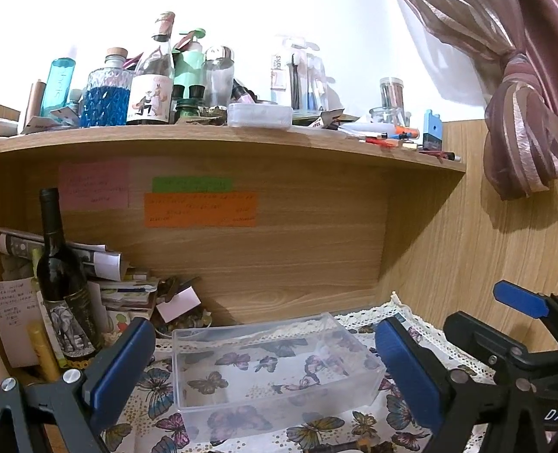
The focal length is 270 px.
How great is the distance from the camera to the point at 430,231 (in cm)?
46.6

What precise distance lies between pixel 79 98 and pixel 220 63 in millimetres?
245

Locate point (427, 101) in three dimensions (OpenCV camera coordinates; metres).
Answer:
(0.340, -0.291, 0.491)

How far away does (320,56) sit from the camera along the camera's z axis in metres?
0.45

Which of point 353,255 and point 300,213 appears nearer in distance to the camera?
point 300,213

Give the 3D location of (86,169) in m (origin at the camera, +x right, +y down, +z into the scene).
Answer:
(-0.337, -0.109, 0.372)

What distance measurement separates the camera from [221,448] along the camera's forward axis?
0.709 feet

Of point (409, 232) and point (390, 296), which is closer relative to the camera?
point (409, 232)

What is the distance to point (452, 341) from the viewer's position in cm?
11.5

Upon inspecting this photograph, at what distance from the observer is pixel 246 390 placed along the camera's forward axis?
322 mm

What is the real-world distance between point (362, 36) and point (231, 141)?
535mm

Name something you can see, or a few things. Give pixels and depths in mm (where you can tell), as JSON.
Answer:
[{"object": "clear plastic box", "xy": [272, 375]}, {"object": "dark wine bottle", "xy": [65, 285], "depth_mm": 237}, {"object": "butterfly-print cloth", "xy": [162, 449], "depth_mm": 197}, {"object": "small brown-and-gold tube", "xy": [335, 447], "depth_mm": 216}, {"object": "shelf", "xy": [214, 138], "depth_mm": 245}]

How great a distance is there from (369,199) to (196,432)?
543 millimetres

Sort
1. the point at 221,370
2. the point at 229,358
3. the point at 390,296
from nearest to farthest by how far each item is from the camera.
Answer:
the point at 221,370 → the point at 229,358 → the point at 390,296

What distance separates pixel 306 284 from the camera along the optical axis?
0.56m

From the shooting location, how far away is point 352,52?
20.35 inches

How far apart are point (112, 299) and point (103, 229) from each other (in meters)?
0.15

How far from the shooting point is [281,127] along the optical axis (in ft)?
0.83
